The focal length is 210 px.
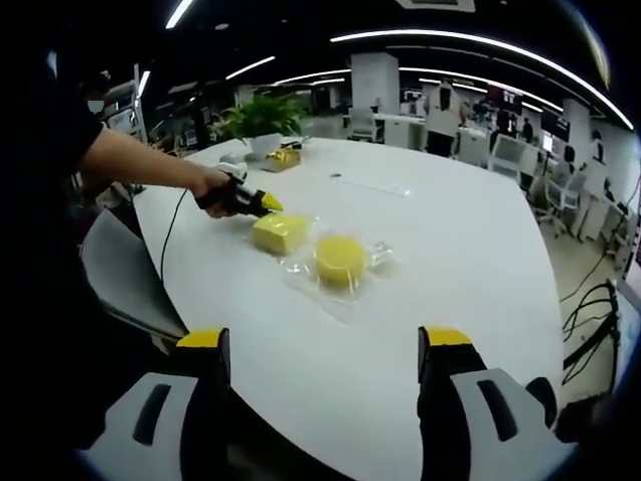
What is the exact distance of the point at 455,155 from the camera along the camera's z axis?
2.304 metres

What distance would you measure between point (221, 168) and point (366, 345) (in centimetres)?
42.5

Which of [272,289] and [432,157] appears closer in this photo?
[272,289]

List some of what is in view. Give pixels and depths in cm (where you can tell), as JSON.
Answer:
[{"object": "round yellow block", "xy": [341, 256], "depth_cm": 31.3}, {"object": "potted plant", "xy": [263, 115], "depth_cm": 77.1}, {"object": "grey chair", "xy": [125, 286]}, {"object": "square block", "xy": [281, 232], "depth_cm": 36.5}, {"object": "yellow packet", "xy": [284, 157], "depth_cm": 76.2}]

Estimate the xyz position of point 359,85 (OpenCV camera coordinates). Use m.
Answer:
(0.956, -3.824, 4.156)

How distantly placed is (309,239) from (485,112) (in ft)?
19.776

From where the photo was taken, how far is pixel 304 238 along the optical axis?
40.6cm

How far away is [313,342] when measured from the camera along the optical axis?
0.240m

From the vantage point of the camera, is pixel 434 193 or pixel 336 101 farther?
pixel 336 101

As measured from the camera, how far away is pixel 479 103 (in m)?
3.336

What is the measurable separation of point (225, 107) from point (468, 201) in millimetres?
5401

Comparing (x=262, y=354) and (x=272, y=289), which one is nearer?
(x=262, y=354)

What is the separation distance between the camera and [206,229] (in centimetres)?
47.7

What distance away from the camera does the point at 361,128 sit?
9.996 ft

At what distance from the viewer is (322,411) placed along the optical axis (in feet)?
0.553

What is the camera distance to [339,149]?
3.290 feet

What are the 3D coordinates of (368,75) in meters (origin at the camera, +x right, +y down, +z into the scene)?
(1.163, -3.994, 3.937)

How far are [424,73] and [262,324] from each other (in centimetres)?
621.6
